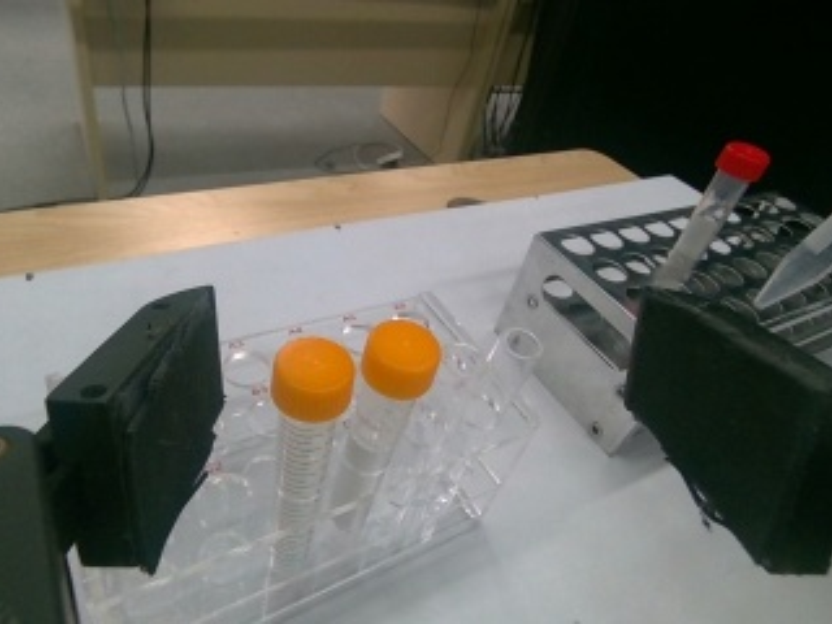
> If the image were rotated 180 degrees, which side would the red cap at <744, 159> be on, right or left?
left
> If you packed items into a bag while scanning the picture left to right, would the orange cap at <315, 367> go in after the red cap at <744, 159>?
no
> Is the sign of range_to(the orange cap at <315, 367>) minus range_to(the red cap at <744, 159>) positive or negative?
negative
> If the camera moved only as far as the red cap at <744, 159> is away, would it still fall short of the orange cap at <315, 367>?
no
